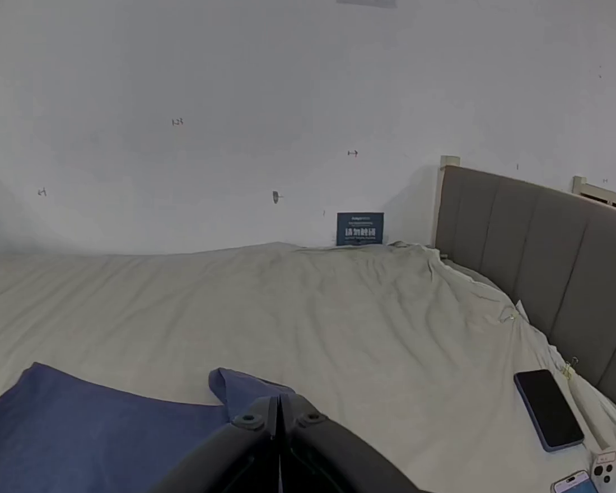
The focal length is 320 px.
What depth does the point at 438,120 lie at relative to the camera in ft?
3.541

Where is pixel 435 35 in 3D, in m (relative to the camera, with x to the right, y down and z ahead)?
(0.491, -0.791, 0.970)

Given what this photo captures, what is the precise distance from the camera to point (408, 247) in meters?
1.102

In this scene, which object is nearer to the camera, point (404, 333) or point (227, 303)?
point (404, 333)

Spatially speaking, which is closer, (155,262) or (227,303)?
(227,303)

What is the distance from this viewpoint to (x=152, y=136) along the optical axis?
1.000 m

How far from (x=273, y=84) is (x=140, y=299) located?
2.619 ft

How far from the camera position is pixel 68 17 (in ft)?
2.585

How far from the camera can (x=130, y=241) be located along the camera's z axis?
1.104 m

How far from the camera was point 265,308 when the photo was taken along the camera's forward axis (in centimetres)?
69.4

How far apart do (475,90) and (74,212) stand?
5.432 ft

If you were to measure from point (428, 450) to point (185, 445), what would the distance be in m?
0.323

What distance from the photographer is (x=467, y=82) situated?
103.7 cm

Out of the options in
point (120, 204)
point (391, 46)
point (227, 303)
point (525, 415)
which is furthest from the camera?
point (120, 204)

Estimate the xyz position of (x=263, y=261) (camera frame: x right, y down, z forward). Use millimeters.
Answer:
(-137, 47, 972)

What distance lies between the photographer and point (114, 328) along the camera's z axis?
0.586 meters

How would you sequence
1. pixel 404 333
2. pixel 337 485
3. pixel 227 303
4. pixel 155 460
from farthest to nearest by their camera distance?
pixel 227 303 > pixel 404 333 > pixel 155 460 > pixel 337 485

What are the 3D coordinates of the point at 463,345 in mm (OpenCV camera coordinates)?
(302, 185, 547)

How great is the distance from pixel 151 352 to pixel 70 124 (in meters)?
1.003

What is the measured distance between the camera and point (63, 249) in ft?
3.548

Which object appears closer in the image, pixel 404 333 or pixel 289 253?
pixel 404 333

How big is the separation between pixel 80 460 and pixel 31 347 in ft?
1.139

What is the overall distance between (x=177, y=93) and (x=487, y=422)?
1215mm
